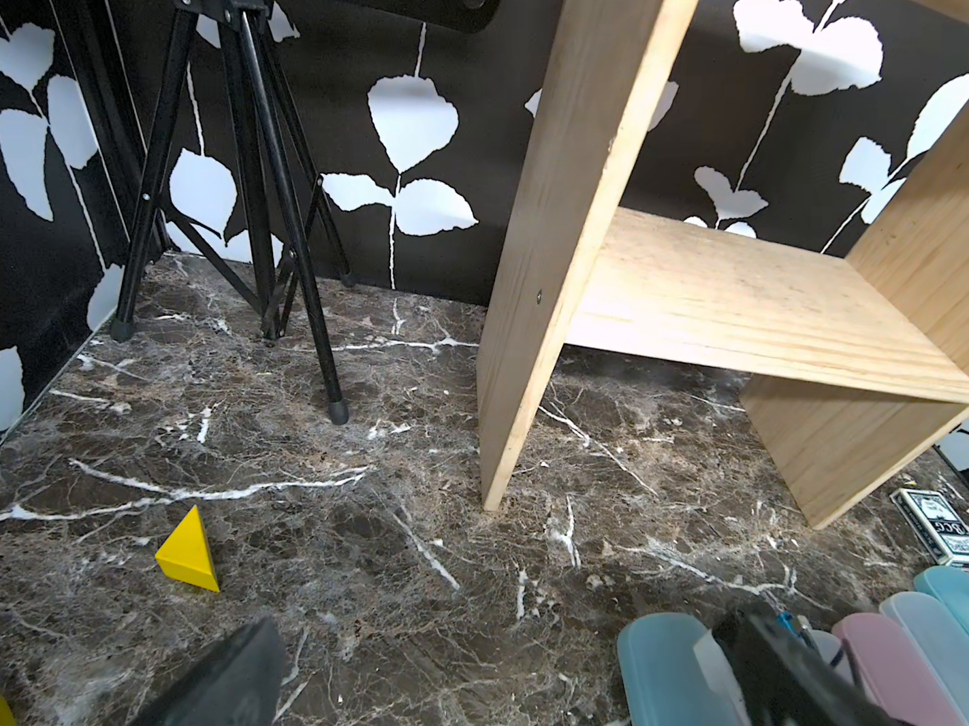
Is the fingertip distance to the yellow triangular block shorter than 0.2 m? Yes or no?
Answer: No.
